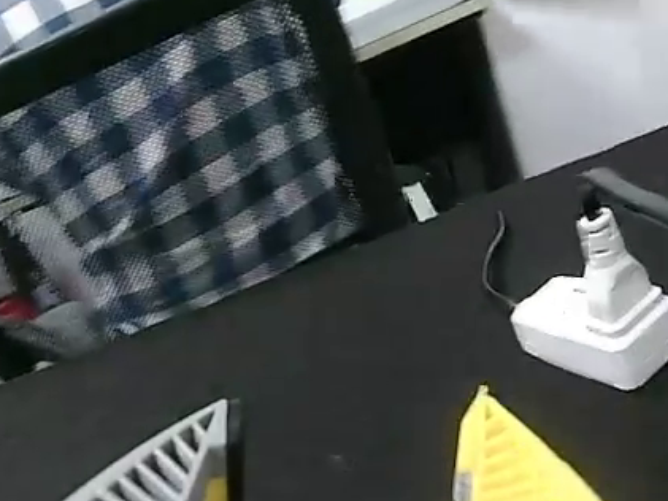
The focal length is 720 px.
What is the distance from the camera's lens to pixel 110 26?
508 millimetres

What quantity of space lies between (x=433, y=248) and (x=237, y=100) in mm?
244

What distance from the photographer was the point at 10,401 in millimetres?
400

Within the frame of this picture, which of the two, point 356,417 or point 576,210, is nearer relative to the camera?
point 356,417

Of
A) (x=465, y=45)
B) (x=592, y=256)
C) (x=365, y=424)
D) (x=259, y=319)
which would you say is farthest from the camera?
(x=465, y=45)

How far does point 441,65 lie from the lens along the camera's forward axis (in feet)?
5.00

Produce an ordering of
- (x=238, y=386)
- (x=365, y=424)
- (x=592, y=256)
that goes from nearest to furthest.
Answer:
(x=592, y=256), (x=365, y=424), (x=238, y=386)

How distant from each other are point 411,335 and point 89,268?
38.2cm

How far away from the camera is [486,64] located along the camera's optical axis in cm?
152.9

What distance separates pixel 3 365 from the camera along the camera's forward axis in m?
0.65

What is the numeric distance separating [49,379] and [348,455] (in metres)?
0.23

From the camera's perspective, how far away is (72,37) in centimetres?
50.7

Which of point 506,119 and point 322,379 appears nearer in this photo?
point 322,379

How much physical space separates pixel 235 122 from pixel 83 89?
116 millimetres

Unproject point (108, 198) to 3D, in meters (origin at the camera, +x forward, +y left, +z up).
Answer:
(0.572, 0.182, 0.042)

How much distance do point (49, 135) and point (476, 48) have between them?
1.14 metres

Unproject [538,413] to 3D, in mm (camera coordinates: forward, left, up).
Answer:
(241, -67, -53)

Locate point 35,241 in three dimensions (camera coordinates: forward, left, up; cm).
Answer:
(59.0, 25.1, 0.8)

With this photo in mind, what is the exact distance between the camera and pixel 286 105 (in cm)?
56.5

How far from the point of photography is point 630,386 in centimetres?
23.1

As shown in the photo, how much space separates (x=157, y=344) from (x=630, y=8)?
136.0 cm

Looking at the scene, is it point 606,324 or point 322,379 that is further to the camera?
point 322,379

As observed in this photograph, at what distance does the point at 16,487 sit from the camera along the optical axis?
0.31 m
